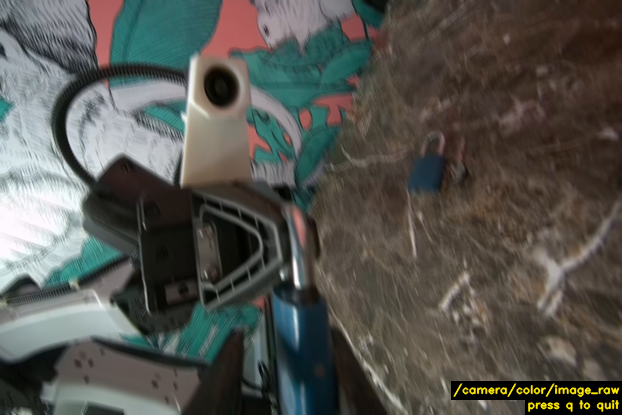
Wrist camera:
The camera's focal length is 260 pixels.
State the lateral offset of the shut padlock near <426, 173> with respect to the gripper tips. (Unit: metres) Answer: Right 0.157 metres
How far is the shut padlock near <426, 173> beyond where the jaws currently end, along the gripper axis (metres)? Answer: Approx. 0.188 metres
